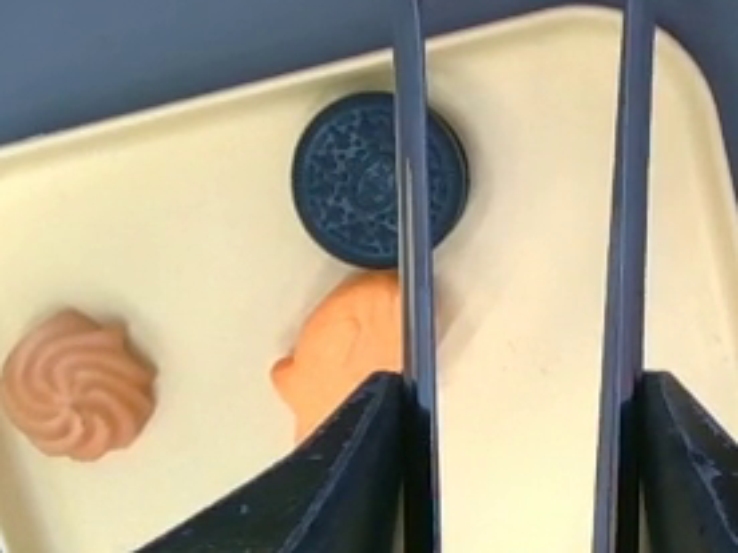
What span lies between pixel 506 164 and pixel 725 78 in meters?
0.062

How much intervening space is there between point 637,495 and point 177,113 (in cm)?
18.7

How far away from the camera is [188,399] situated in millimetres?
308

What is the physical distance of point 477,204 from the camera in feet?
0.917

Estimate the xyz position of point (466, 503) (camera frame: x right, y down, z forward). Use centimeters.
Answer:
(2.8, 6.4, 29.9)

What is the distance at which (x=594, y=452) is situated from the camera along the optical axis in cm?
28.8

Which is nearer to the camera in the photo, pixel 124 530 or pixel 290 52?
pixel 290 52

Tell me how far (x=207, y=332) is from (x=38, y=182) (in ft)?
0.199

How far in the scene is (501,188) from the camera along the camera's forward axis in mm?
277

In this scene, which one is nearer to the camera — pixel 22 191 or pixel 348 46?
pixel 348 46

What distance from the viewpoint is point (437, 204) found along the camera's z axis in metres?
0.271

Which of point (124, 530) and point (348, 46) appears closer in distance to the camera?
point (348, 46)

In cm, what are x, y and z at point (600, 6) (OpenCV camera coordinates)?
(6.0, -7.0, 26.5)

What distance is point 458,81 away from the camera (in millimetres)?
273

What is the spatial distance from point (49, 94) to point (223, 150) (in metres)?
0.050

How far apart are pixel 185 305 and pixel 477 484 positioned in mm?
95

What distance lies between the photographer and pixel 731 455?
10.6 centimetres

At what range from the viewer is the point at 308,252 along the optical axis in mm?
292

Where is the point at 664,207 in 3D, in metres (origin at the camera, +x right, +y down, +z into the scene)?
(0.078, -0.018, 0.269)

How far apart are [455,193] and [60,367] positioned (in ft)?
0.390

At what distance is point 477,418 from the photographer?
0.292 metres
